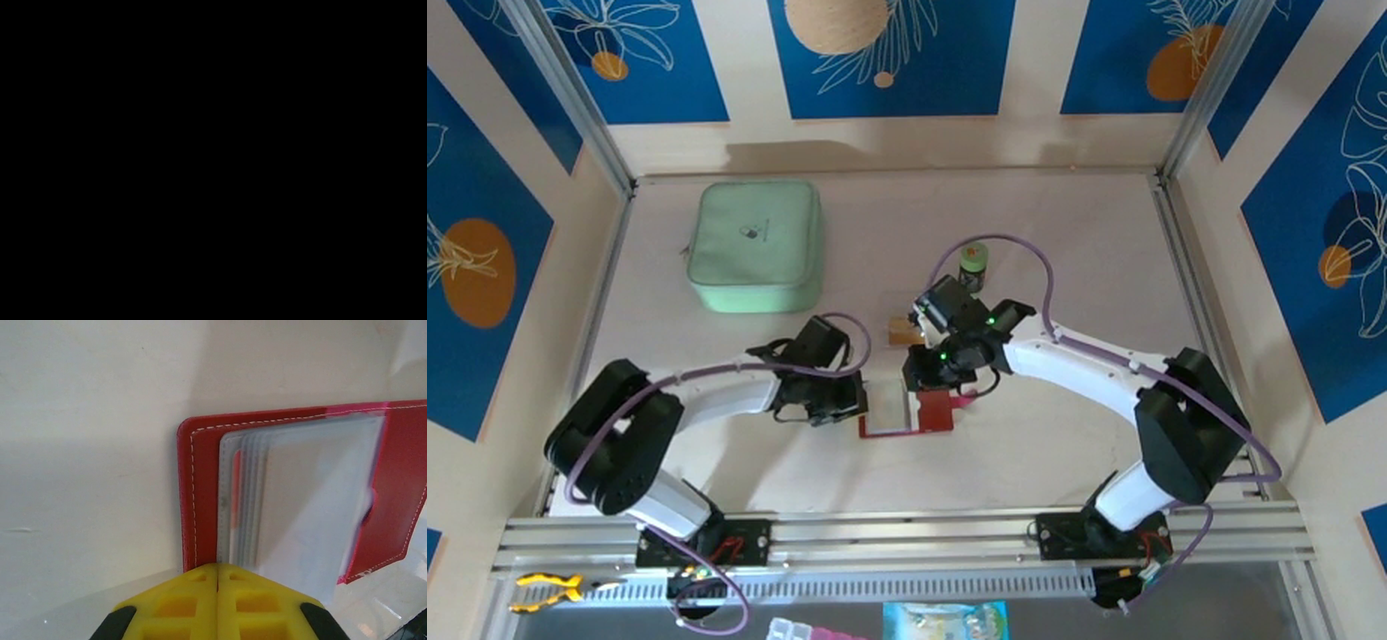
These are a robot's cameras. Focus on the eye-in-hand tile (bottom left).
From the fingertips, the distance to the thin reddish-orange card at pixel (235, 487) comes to 3.5 centimetres.
